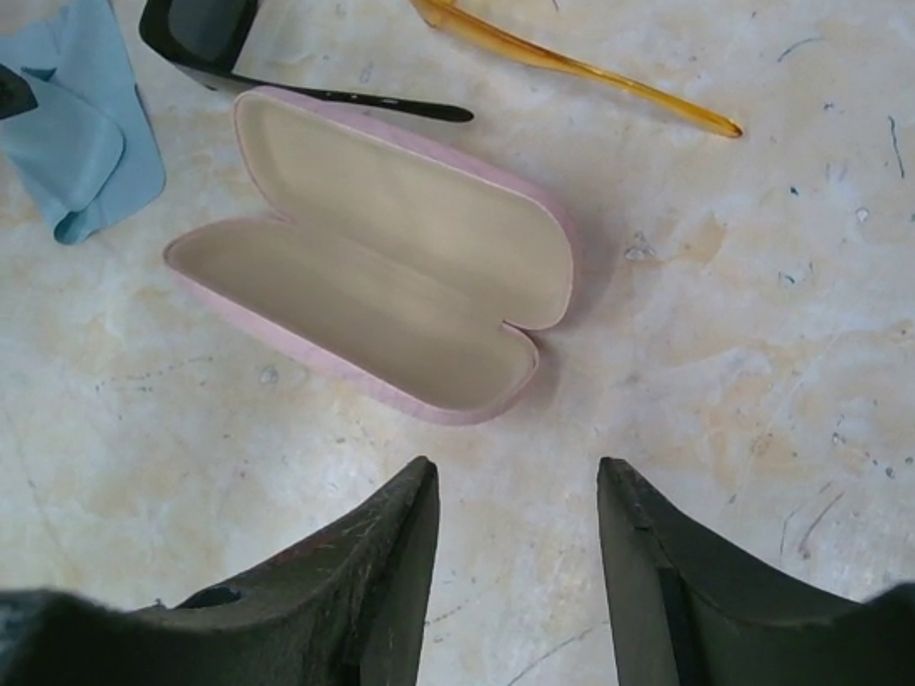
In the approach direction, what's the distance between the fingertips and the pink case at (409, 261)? 141 millimetres in the pointing direction.
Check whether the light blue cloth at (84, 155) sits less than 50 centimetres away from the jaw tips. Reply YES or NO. YES
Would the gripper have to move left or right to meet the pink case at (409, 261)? Left, I think.
